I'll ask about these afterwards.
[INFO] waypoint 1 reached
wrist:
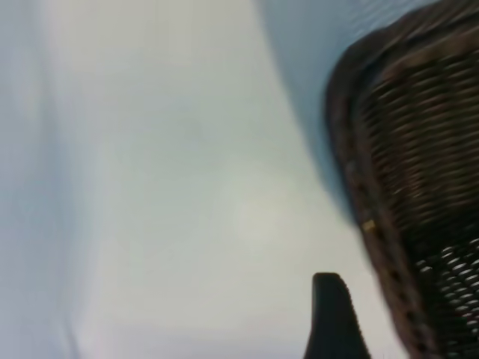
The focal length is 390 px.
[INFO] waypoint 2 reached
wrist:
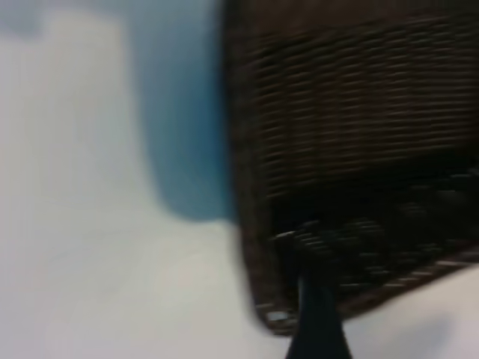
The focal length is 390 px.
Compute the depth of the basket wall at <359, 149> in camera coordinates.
32.7 centimetres.

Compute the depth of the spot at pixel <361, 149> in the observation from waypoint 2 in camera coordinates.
32.7 centimetres.

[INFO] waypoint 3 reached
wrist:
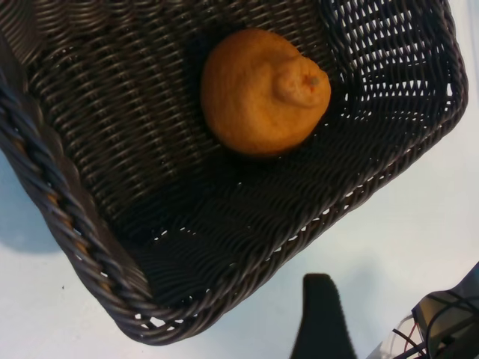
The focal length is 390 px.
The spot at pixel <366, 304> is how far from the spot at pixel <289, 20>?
33.5 centimetres.

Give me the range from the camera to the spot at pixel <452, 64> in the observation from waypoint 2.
33.8 centimetres.

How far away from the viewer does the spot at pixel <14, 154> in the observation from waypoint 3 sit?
18.2 centimetres.

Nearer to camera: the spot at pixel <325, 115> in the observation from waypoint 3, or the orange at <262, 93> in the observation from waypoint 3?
The orange at <262, 93> in the observation from waypoint 3.

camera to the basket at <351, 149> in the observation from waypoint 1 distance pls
26.9 centimetres.

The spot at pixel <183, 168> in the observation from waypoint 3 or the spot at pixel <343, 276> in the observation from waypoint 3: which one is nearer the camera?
The spot at pixel <183, 168> in the observation from waypoint 3.

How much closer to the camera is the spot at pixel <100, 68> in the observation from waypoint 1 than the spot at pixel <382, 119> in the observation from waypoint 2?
8.8 centimetres.

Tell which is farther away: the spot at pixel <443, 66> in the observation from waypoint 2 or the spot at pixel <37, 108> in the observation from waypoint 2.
The spot at pixel <443, 66> in the observation from waypoint 2.

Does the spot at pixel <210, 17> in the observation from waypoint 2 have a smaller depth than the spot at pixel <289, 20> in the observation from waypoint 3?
Yes.

